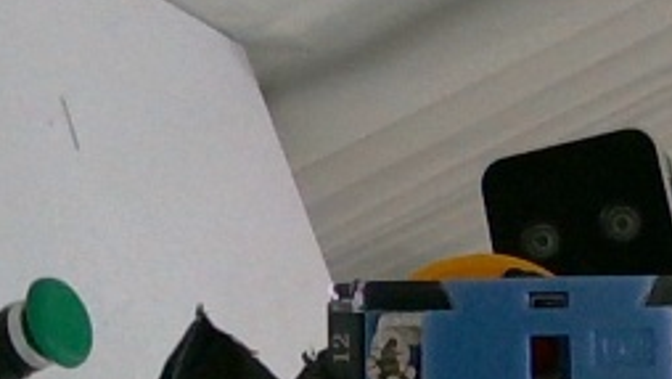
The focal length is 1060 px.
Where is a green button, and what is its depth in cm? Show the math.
Location: (56, 319)
Endpoints: (56, 279), (56, 364)
Span in the image = 364 − 279 = 85 px
Physical span ≈ 3.4 cm
Depth = focal length × physical span ÷ span in the image = 1060 × 3.4 ÷ 85 = 42.4 cm
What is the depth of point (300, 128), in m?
1.02
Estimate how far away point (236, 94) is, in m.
0.90
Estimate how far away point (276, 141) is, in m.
0.94
